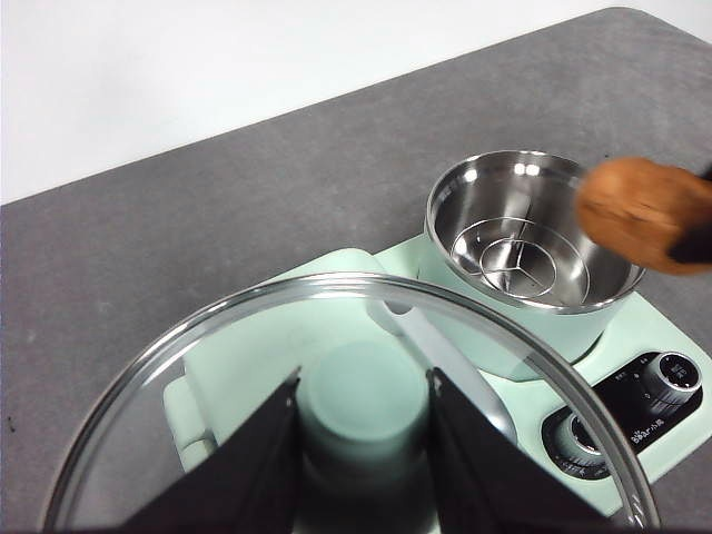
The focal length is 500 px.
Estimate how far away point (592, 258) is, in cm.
39.9
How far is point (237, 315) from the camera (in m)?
0.166
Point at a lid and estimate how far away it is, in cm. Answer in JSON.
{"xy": [347, 350], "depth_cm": 10.9}
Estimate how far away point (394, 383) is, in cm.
10.3
